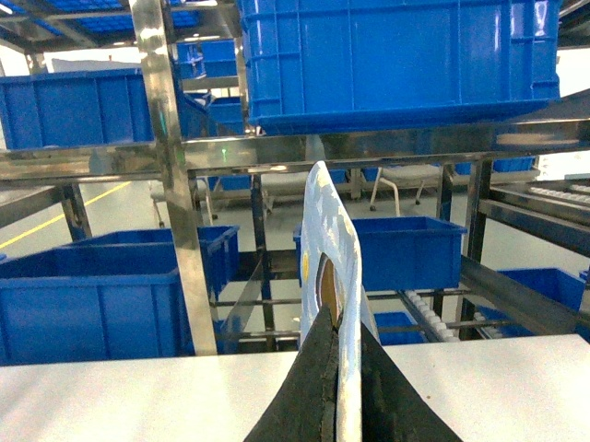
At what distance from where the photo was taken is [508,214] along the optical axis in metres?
1.057

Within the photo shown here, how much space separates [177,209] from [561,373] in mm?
601

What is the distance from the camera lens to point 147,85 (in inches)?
18.84

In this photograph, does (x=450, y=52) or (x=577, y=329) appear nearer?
(x=450, y=52)

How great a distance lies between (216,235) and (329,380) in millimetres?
1234

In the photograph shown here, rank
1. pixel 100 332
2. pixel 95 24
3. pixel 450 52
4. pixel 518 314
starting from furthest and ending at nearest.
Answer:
pixel 95 24
pixel 518 314
pixel 100 332
pixel 450 52

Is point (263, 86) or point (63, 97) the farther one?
point (63, 97)

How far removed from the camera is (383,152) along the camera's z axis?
48.8 cm

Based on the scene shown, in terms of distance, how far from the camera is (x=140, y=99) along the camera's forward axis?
2.530ft

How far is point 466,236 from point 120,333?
111.8 centimetres

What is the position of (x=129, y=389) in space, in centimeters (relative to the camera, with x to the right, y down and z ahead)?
(-25.7, 24.1, 55.3)

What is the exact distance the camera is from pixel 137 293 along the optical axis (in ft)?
2.178

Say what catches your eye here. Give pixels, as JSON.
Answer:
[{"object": "flower gift bag", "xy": [334, 277]}]

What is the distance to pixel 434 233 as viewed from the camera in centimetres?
100.8

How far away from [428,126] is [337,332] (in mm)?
495

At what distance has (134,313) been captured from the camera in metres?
0.673

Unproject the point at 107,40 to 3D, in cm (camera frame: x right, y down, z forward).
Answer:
(-58.2, -56.6, 110.6)

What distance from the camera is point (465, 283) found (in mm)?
1116
